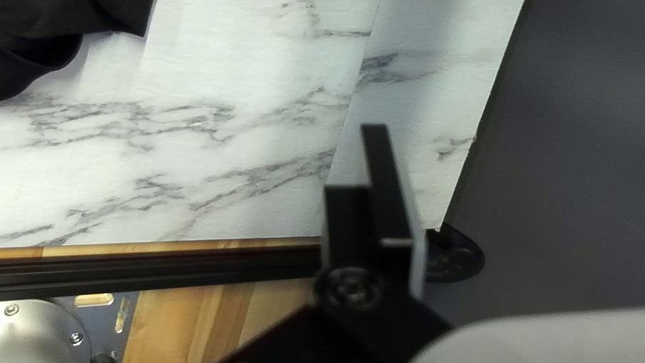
How far from the camera would you say the spot at pixel (x=127, y=329) is? Give it in inches. Just the number. 22.0
How far from the camera would you say the spot at pixel (x=280, y=61) is? Give it in inches. Just the number. 20.8
How far from the camera would you say the spot at pixel (x=201, y=43) is? Give it in inches. Just the number. 19.2
How far from the camera would you say the spot at pixel (x=198, y=109) is? Give it in inches. Just the number. 20.0
